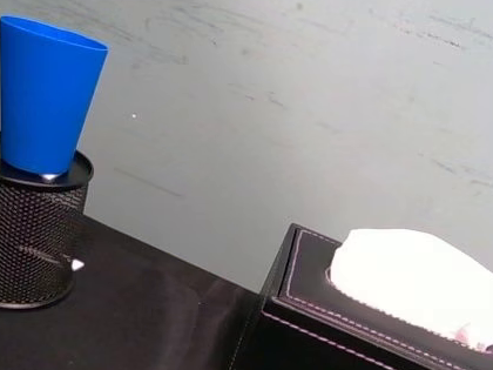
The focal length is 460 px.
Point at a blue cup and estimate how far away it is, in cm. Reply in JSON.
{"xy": [52, 65], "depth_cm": 25.2}
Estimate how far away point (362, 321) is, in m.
0.261
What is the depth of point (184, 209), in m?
0.718
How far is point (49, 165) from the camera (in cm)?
28.7
